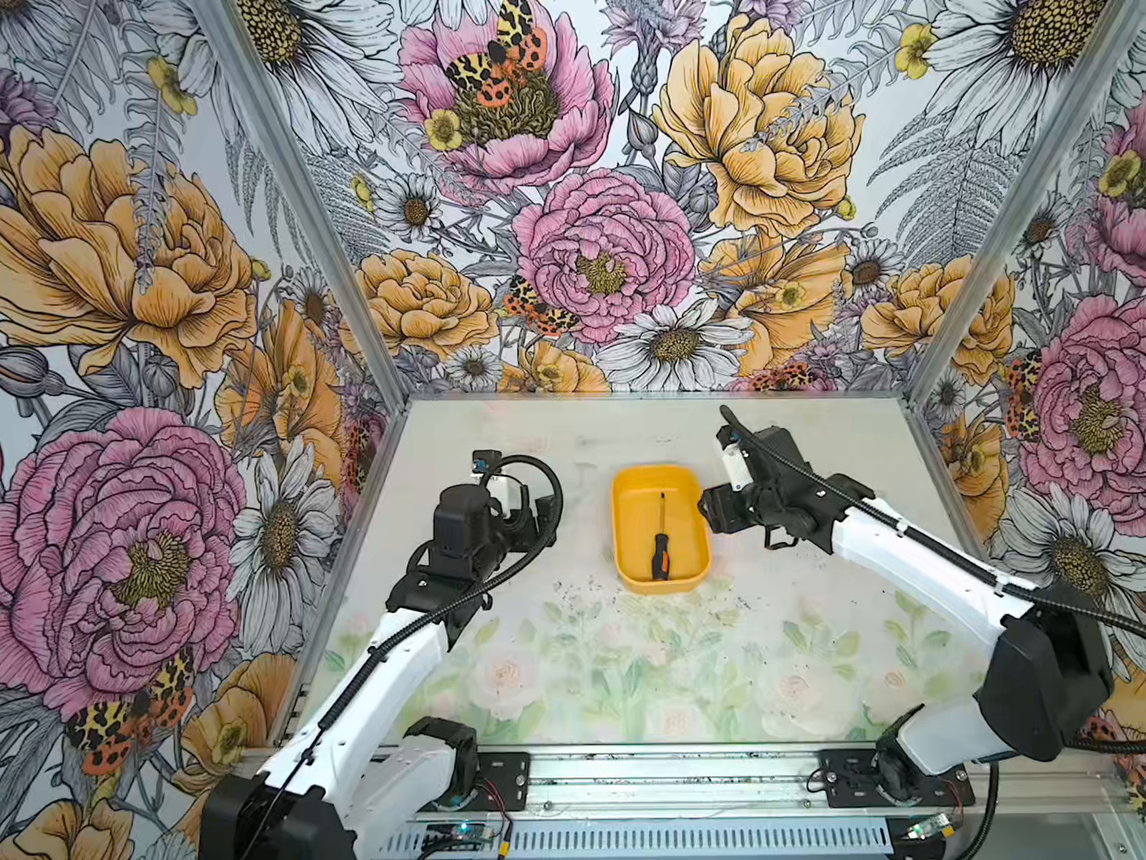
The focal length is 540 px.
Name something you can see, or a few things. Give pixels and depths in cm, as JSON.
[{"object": "orange black handled screwdriver", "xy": [662, 562], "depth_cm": 94.0}]
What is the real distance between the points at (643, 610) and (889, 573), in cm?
46.6
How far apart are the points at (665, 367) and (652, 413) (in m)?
0.107
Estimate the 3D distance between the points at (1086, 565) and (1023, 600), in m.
0.511
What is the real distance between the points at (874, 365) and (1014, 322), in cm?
29.8
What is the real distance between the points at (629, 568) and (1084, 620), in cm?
63.5
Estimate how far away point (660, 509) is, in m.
1.036
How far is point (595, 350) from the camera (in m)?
1.182
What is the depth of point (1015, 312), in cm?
96.2
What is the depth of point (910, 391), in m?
1.258
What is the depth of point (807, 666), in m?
0.860
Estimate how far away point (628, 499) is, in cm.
105.9
